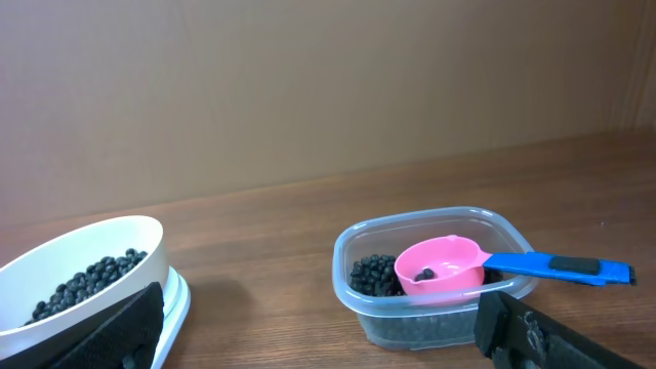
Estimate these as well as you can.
### If you want to line up with the handle at <596, 272>, is it a left or a right move? Answer in a sentence.
The side of the gripper that the handle at <596, 272> is on is the right.

### Fingertips to the bowl at <42, 270>, what's the distance? Reply in plain English.
Straight-line range from the fingertips to the bowl at <42, 270>: 40.3 centimetres.

### After a 18 centimetres push forward along its pointing axis, is the end effector still shy of the handle at <596, 272>? (yes/no)
No

### How far to the left or right of where the gripper is pointing is the scoop at <449, 255>? Answer in a sentence.
To line the gripper up with the scoop at <449, 255>, it needs to move 11.6 centimetres to the right.

### What is the remaining forward travel for the fingers to reach the scoop at <449, 255>? Answer in a sentence.
Moving straight along its axis, the tool tip reaches the level of the scoop at <449, 255> after 18.5 centimetres.

